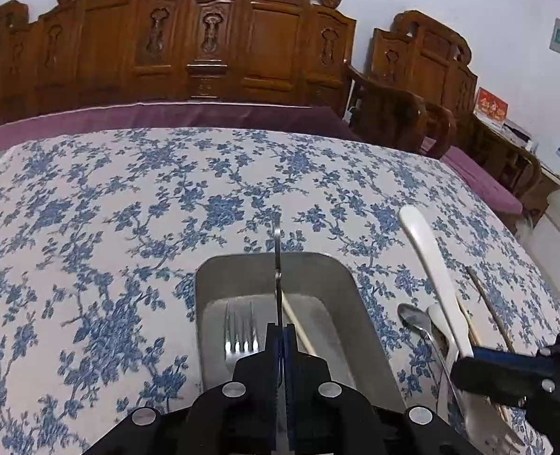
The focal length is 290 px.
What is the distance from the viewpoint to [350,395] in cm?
7.2

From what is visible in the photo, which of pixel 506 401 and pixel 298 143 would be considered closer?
pixel 506 401

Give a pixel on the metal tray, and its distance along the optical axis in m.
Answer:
(206,280), 0.213 m

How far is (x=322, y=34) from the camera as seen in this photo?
1.02 metres

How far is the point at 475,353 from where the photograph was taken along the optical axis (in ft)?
0.35

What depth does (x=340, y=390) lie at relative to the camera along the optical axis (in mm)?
74

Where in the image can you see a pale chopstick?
(297, 327)

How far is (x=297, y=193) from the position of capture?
0.40 metres

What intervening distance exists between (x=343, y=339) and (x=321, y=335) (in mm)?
19

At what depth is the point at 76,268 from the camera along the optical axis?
0.24 m

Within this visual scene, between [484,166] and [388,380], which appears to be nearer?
[388,380]

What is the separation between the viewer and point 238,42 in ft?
3.21

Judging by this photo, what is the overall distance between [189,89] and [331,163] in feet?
2.64

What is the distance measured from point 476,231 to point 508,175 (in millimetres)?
1016

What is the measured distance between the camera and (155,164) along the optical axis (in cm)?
40.1

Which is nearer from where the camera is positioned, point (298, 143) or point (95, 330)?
point (95, 330)

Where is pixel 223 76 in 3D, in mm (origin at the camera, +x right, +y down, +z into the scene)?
(-222, -605, 1028)

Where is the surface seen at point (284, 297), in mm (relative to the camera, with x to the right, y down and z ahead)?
(4, 62, 255)

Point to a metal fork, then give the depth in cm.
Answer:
[240,331], 22.0 cm

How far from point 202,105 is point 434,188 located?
828mm

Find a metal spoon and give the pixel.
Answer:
(278, 261)
